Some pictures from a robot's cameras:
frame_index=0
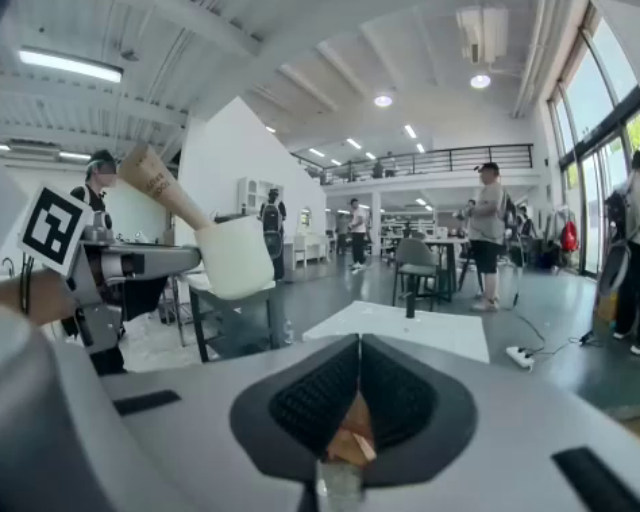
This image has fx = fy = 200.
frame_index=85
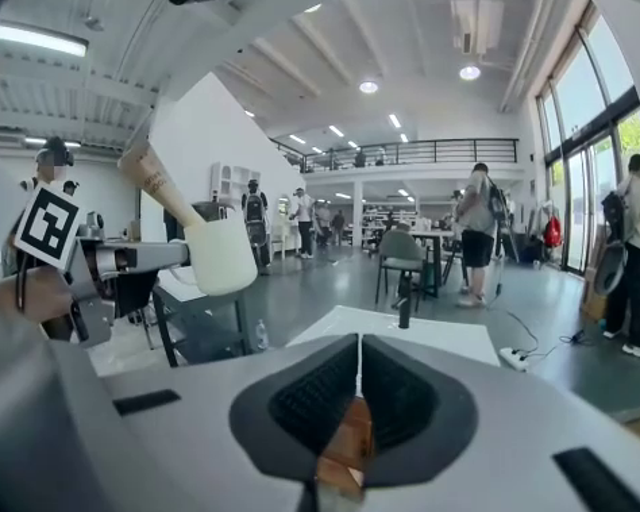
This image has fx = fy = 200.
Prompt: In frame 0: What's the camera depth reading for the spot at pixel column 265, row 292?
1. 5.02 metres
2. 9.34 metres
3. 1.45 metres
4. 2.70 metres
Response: 3

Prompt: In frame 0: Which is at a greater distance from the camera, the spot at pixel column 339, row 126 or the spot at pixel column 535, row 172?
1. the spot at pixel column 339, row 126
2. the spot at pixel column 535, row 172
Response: 1

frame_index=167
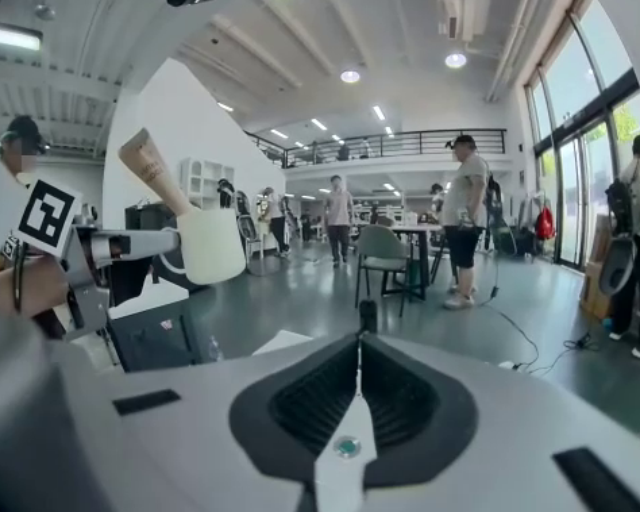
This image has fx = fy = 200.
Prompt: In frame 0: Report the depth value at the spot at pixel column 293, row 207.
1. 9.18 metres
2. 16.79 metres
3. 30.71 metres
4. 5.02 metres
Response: 4

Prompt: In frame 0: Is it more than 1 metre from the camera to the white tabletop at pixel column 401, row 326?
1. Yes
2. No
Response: 2

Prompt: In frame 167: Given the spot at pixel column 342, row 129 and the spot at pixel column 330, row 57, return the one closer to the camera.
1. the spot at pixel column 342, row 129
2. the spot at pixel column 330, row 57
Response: 2

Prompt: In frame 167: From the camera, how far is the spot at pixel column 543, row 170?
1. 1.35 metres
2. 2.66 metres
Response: 2

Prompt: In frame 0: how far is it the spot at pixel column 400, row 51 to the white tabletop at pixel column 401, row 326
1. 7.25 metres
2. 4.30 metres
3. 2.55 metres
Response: 1

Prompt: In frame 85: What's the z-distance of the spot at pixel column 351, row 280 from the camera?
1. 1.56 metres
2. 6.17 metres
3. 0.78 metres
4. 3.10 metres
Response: 4

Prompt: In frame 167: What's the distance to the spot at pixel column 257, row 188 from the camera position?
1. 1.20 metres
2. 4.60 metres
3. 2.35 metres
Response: 2

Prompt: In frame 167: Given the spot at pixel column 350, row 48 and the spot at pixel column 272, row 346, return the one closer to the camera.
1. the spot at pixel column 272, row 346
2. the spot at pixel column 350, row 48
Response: 1

